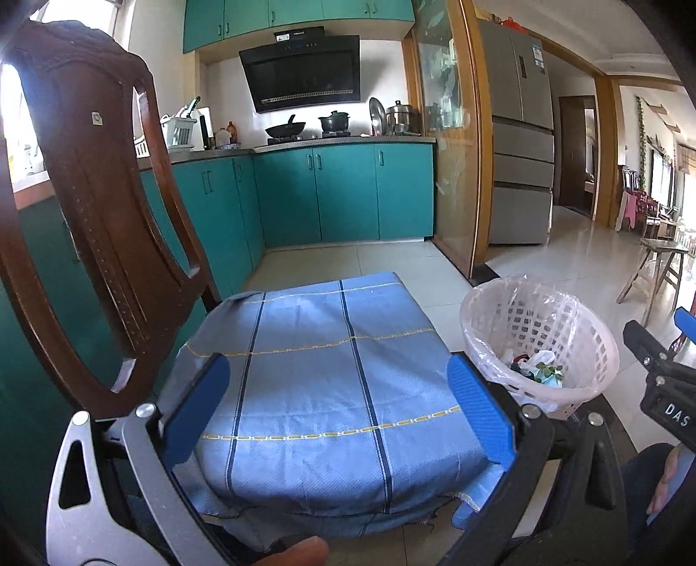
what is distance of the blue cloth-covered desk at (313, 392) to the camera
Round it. 0.3 metres.
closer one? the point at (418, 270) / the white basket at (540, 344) The white basket at (540, 344).
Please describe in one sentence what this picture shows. The picture shows a kitchen with teal cabinets, cookware on the stove and a refrigerator, with a carved wooden chair back, a blue cloth-covered surface and a lined waste basket in the foreground.
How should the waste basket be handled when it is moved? Hold it upright by the rim.
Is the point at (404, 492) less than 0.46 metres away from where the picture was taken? Yes.
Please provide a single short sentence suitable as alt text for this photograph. A gripper's blue-padded jaws face a blue cloth-covered surface in a kitchen with teal cabinets.
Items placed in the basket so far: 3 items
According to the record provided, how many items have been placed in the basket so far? 3 items
